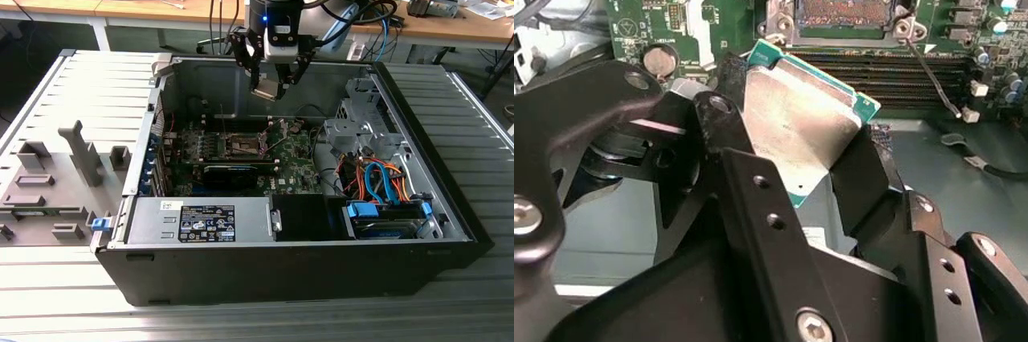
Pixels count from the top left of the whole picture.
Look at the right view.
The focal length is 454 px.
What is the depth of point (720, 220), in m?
0.085
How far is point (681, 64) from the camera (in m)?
0.294
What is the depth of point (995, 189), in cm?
26.4
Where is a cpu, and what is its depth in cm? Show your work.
Pixel: (805, 120)
Endpoints: (745, 79), (838, 156)
Span in pixels = √((838 - 745)² + (156 - 79)²) = 121 px
Actual span ≈ 4.1 cm
Distance = focal length · actual span / span in pixels = 454 · 4.1 / 121 = 15.4 cm
